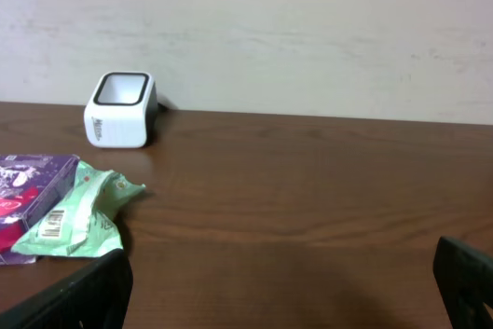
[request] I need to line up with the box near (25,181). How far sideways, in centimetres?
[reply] Left by 24.4 centimetres
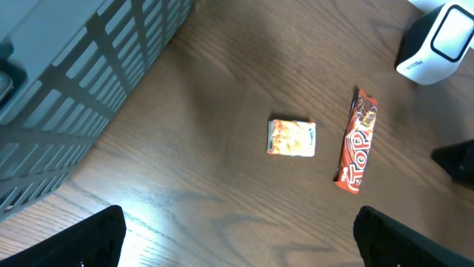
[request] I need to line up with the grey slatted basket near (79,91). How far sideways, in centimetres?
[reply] Left by 12.0 centimetres
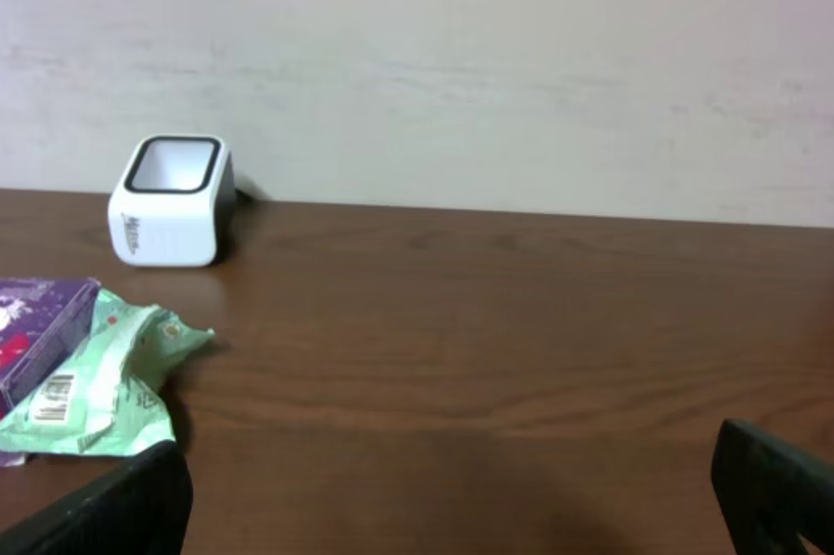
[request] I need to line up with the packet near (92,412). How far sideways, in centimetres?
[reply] Left by 17.9 centimetres
